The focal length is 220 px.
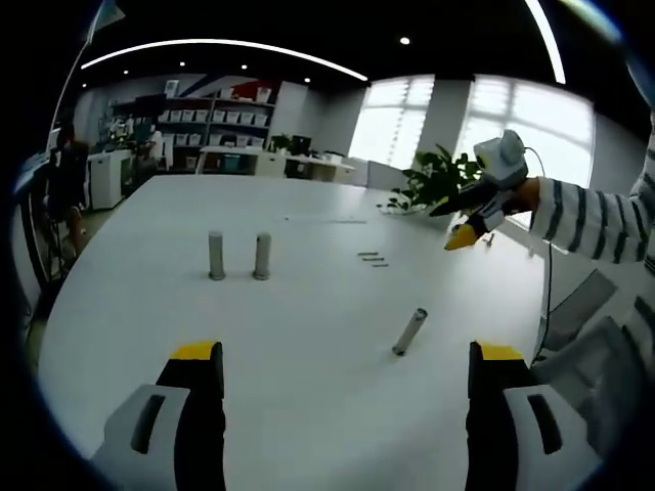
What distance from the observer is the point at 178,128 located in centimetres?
312.7

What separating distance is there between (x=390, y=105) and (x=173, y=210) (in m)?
4.008

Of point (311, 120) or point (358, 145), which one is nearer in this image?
point (358, 145)

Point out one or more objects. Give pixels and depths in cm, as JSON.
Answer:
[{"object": "standing pins", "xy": [216, 255], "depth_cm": 24.6}, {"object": "fallen pin", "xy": [409, 331], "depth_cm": 21.1}]

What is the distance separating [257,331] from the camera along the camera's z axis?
0.686 ft

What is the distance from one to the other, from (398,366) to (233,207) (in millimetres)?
527

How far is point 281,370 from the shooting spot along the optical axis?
176mm

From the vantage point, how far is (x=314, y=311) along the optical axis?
26.3 cm

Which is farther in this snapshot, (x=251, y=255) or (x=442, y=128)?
(x=442, y=128)

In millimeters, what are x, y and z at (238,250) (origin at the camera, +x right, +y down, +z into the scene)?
(-178, -1, 343)

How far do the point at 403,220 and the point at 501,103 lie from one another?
253.9 centimetres

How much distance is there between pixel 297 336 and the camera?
22.1 cm

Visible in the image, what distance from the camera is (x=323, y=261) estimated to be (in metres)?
0.385

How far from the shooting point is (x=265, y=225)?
46.1 cm

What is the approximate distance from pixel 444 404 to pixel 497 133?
9.367 feet

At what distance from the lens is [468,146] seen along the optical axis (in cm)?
218.0

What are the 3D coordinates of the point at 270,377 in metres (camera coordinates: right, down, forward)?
(-0.065, 0.116, 0.165)

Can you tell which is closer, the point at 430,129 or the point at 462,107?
the point at 462,107
